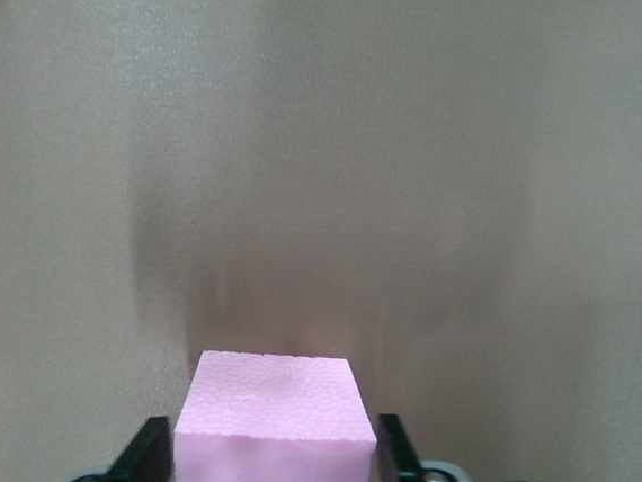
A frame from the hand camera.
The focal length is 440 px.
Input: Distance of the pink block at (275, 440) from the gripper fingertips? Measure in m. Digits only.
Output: 0.048
